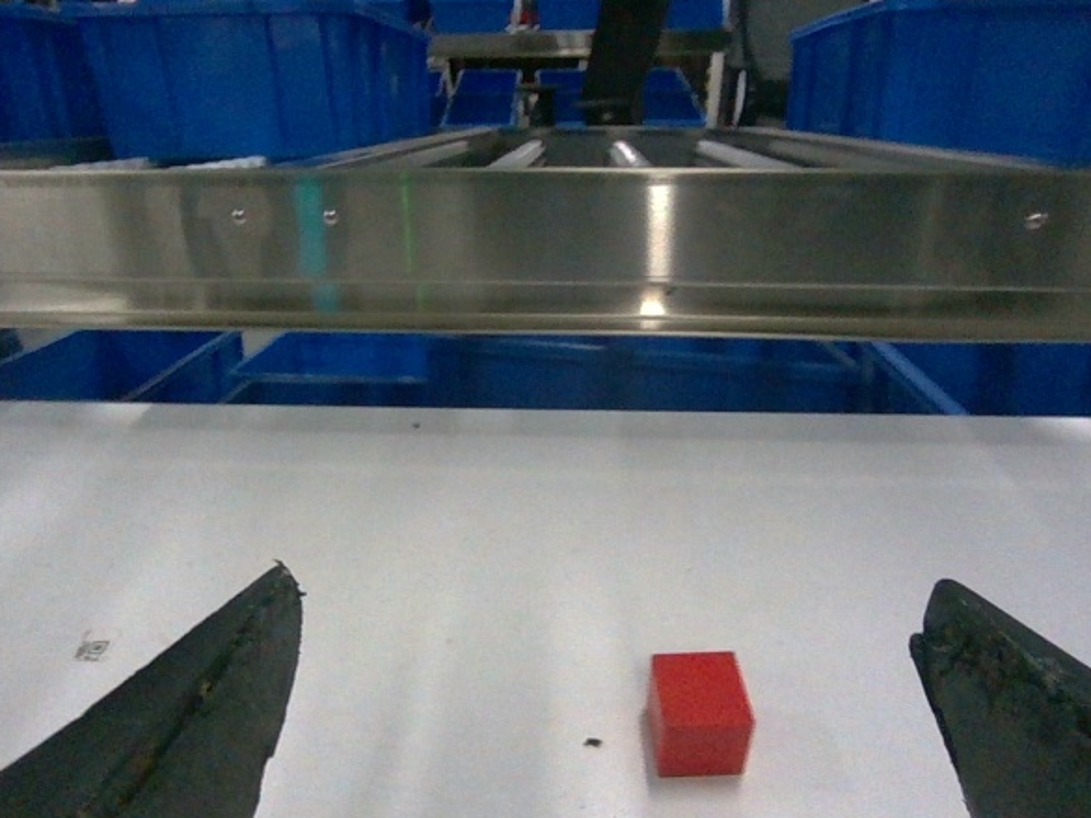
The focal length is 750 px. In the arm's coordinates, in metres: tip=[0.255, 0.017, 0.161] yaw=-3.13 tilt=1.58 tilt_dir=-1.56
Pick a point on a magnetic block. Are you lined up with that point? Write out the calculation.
Magnetic block: pixel (699, 712)
Spot straight below the gripper: below the picture
Gap right in the picture ~ 0.048 m
Gap up in the picture ~ 0.119 m
Picture right, in the arm's axes = (cos(yaw), sin(yaw)) = (cos(-3.13), sin(-3.13)) = (-1.000, -0.012)
Picture up, in the arm's axes = (-sin(yaw), cos(yaw)) = (0.012, -1.000)
Move = gap right * picture right + gap up * picture up = 0.048 * (-1.000, -0.012) + 0.119 * (0.012, -1.000) = (-0.047, -0.120) m
Target = tip + move = (0.255, 0.017) + (-0.047, -0.120) = (0.208, -0.103) m
Length of the move = sqrt((-0.047)**2 + (-0.120)**2) = 0.129 m
Lined up (within 0.02 m)? 0.129 >= 0.02, so no
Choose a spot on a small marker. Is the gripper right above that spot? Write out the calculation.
Small marker: pixel (92, 647)
Spot straight below the gripper: below the picture
Gap right in the picture ~ -0.235 m
Gap up in the picture ~ 0.184 m
Picture right, in the arm's axes = (cos(yaw), sin(yaw)) = (cos(-3.13), sin(-3.13)) = (-1.000, -0.012)
Picture up, in the arm's axes = (-sin(yaw), cos(yaw)) = (0.012, -1.000)
Move = gap right * picture right + gap up * picture up = -0.235 * (-1.000, -0.012) + 0.184 * (0.012, -1.000) = (0.237, -0.181) m
Target = tip + move = (0.255, 0.017) + (0.237, -0.181) = (0.492, -0.164) m
Length of the move = sqrt(0.237**2 + (-0.181)**2) = 0.298 m
Lined up (within 0.02 m)? 0.298 >= 0.02, so no
